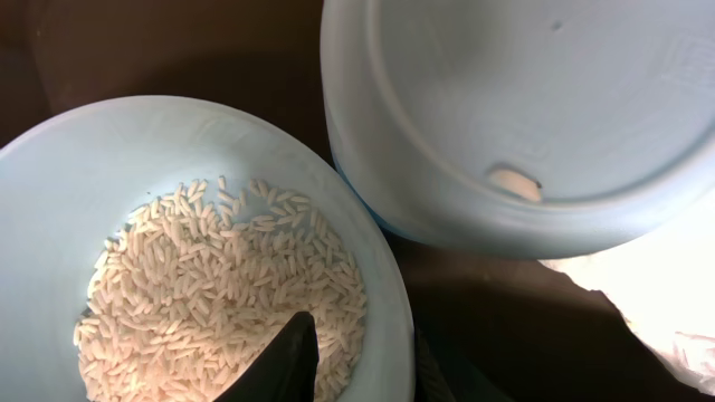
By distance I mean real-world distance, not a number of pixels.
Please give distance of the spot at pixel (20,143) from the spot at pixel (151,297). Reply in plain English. The direct distance between the spot at pixel (20,143) and the spot at pixel (151,297) works out to 54mm.
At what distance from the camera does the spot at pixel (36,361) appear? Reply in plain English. The spot at pixel (36,361) has a depth from the camera of 105mm.
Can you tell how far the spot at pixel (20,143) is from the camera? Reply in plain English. The image puts the spot at pixel (20,143) at a depth of 84mm.
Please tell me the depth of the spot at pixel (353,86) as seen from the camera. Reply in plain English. The estimated depth of the spot at pixel (353,86) from the camera is 44mm.
